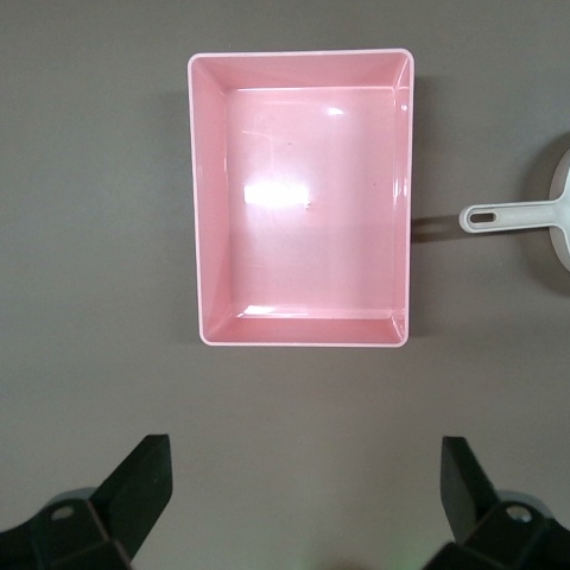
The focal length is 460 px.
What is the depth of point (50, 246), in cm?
62.8
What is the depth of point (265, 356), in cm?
63.6
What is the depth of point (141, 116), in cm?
59.9
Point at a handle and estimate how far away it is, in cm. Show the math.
Location: (480, 219)
Opposite edges: (459, 219), (555, 214)
Size in the image = √((555 − 459)² + (219 − 214)²) = 96 px
Actual size ≈ 12.3 cm
Depth = focal length × actual size / size in the image = 460 × 12.3 / 96 = 58.9 cm
